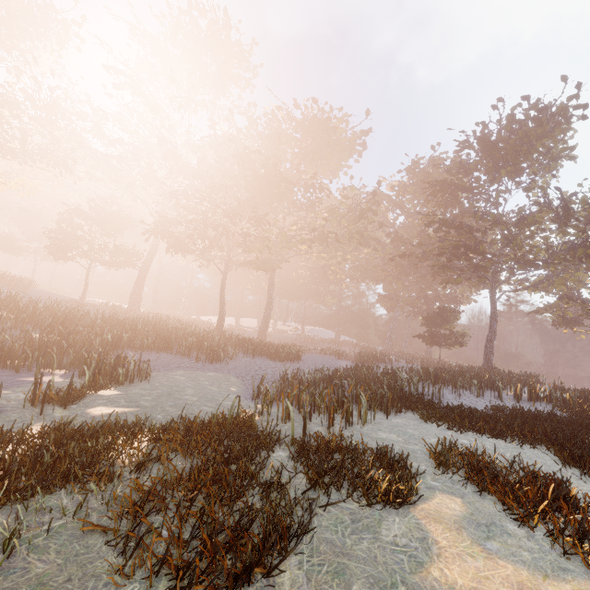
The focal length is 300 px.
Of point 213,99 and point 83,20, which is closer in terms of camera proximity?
point 83,20

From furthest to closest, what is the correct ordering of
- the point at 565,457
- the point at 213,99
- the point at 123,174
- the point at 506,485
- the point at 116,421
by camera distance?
the point at 213,99, the point at 123,174, the point at 565,457, the point at 116,421, the point at 506,485

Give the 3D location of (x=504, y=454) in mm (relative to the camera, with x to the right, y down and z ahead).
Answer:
(5749, 4359, 8086)

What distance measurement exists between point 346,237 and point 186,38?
30251 mm

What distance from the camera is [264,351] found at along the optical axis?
26.4 metres

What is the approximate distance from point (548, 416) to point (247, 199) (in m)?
29.2

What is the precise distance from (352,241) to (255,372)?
93.8 ft

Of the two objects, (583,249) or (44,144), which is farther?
(44,144)

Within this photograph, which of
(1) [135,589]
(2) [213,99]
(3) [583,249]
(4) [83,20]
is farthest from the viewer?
(2) [213,99]

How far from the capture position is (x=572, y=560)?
4.07m

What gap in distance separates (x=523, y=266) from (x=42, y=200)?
260ft

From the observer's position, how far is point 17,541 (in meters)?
3.42

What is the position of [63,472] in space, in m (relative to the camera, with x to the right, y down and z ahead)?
(-3.67, 2.81, 4.67)

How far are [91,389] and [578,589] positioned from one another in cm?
1216

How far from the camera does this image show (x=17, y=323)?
55.9 feet

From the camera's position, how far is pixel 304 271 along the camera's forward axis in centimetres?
6744

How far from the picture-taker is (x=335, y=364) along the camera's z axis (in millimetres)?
28969

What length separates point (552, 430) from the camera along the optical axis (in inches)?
404

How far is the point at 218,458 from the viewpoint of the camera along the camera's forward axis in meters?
5.36

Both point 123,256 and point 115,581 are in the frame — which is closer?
point 115,581

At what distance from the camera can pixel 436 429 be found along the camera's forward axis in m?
10.1

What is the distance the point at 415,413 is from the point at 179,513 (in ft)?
35.2

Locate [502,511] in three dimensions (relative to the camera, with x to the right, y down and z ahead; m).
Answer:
(3.63, 3.78, 5.15)
